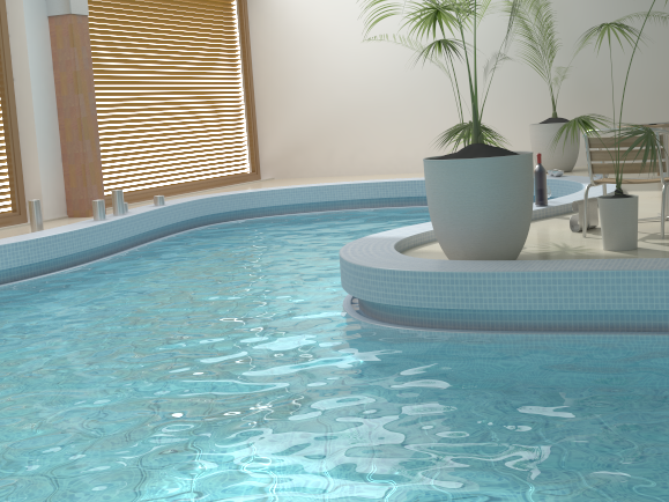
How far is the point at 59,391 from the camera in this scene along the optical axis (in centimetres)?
491

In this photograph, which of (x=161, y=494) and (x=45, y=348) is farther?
(x=45, y=348)

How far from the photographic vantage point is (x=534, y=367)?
4.65m

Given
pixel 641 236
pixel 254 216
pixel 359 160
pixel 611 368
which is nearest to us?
pixel 611 368

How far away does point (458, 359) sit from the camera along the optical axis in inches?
193

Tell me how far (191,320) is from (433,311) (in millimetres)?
1613

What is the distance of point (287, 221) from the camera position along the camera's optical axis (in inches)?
471

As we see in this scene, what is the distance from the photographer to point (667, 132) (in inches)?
259

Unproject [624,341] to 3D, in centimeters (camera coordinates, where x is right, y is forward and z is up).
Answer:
(143, 499, -45)

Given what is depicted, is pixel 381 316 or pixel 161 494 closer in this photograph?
pixel 161 494

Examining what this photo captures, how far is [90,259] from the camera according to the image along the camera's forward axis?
965 centimetres

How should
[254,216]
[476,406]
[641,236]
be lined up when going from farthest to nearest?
[254,216] → [641,236] → [476,406]

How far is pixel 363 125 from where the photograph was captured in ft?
50.0

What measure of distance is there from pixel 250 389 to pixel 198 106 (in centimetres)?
1064

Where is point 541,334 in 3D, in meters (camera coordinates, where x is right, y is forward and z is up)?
(1.07, 5.27, -0.43)

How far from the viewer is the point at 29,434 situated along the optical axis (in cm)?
426

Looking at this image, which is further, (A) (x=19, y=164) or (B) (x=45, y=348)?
(A) (x=19, y=164)

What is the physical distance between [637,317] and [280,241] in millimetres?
5371

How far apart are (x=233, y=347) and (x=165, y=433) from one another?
57.0 inches

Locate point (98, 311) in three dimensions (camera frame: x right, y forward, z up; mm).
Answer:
(-1565, 6952, -401)

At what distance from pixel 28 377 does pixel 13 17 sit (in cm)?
672

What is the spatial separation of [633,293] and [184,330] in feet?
8.57

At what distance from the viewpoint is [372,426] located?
398 centimetres
